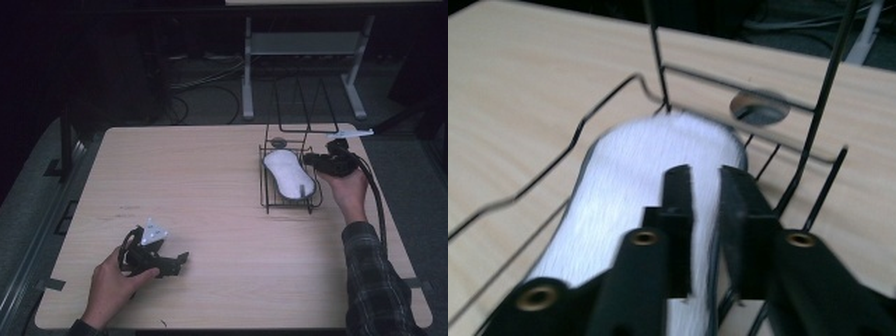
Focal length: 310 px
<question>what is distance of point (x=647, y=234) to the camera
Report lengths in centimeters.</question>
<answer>about 7.0 centimeters</answer>
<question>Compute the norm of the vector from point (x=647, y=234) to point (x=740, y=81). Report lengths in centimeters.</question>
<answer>about 23.7 centimeters</answer>
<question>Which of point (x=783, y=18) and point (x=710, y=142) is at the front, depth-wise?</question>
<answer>point (x=710, y=142)</answer>
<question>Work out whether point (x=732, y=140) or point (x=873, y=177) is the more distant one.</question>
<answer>point (x=873, y=177)</answer>
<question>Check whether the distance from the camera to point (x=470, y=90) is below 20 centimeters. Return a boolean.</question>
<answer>false</answer>
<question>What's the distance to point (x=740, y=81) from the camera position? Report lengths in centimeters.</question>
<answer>about 27.7 centimeters</answer>
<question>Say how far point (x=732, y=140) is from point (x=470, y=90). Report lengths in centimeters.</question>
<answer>about 32.6 centimeters</answer>
